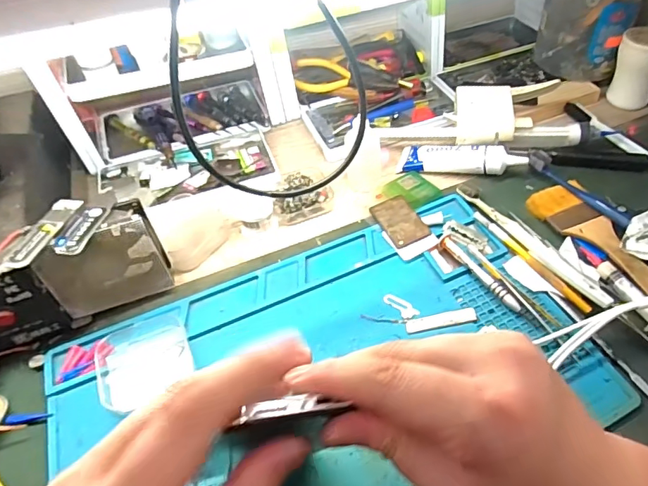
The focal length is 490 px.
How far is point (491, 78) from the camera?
1.959 feet

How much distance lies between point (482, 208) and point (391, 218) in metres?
0.091

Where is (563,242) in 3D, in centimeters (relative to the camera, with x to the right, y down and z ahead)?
(21.4, -0.1, 40.5)

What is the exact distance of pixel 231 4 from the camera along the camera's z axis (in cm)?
51.3

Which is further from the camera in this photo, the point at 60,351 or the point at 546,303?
the point at 60,351

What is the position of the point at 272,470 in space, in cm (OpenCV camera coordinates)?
(-1.8, 8.7, 19.6)

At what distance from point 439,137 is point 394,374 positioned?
1.265ft

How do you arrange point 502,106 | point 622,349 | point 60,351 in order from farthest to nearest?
point 502,106 > point 60,351 > point 622,349

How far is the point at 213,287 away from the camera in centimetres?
44.4

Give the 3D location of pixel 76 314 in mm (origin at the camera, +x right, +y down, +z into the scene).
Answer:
(-194, 56, 431)

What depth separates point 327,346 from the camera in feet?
1.281

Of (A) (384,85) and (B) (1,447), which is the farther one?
(A) (384,85)

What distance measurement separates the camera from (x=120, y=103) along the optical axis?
631mm

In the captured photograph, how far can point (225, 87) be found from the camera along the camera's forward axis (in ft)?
2.146

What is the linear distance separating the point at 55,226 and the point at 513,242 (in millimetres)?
365

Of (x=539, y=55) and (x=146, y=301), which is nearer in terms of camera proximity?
(x=146, y=301)

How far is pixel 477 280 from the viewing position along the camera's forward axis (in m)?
0.404

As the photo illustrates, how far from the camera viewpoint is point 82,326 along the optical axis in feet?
1.424

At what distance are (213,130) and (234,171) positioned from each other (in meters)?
0.071

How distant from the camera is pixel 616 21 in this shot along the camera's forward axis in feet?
1.640

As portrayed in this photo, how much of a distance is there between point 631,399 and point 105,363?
386 millimetres

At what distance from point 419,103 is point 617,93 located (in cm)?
24.6

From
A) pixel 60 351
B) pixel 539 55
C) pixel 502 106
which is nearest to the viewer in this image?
pixel 60 351
